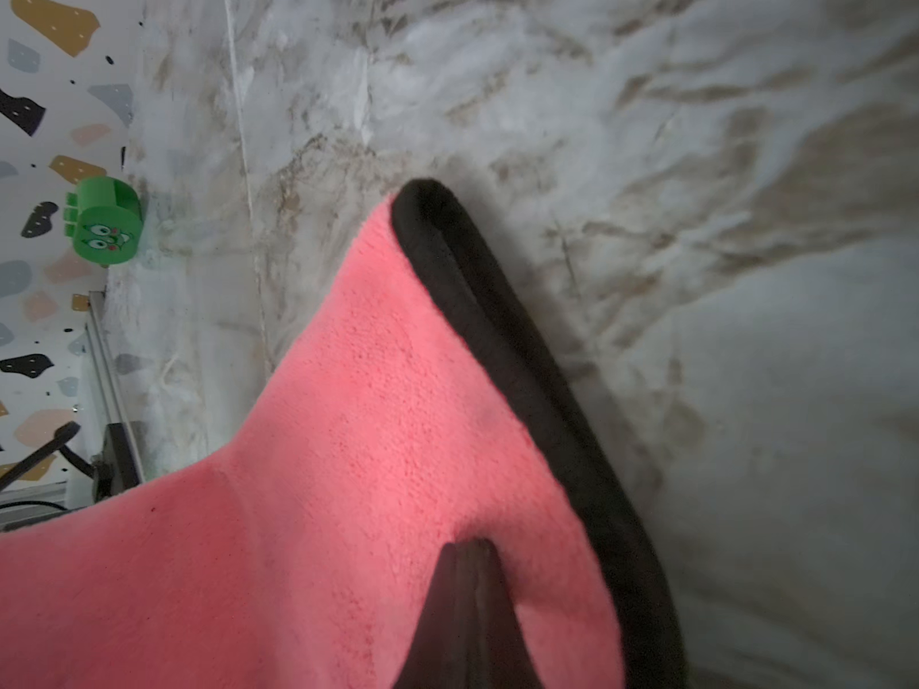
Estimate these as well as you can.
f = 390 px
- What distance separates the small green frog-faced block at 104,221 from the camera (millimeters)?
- Approximately 302 millimeters.
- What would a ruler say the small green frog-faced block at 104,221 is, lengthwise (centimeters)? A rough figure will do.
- Approximately 7 centimeters.
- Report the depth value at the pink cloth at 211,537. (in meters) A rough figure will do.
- Approximately 0.14 meters.
